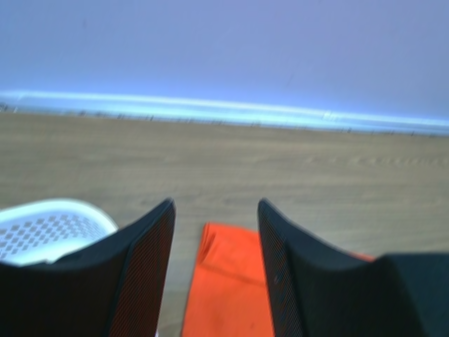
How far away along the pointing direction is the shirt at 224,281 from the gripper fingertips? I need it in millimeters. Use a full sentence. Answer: Ignoring sideways offset, the shirt at 224,281 is ahead of the fingertips along the gripper's axis by 35 millimeters.
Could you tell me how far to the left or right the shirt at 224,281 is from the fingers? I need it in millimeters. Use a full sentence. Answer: With respect to the gripper tips, the lateral displacement of the shirt at 224,281 is 4 millimeters to the right.
